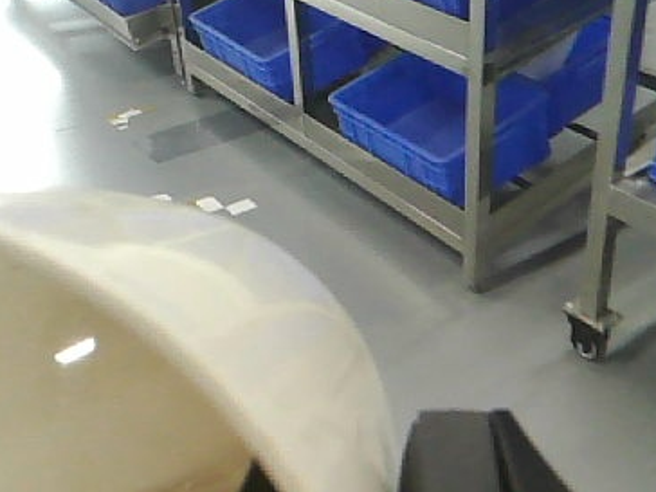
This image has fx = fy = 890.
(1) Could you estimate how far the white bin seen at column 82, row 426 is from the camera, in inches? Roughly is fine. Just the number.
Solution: 6
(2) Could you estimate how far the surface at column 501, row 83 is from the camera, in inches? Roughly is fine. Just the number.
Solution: 73
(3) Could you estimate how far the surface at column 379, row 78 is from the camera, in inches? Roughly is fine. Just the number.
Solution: 80
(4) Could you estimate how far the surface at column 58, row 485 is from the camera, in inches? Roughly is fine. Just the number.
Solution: 6
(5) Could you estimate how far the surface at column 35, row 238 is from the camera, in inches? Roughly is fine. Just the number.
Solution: 4
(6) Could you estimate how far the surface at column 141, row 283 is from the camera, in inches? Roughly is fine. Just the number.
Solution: 4
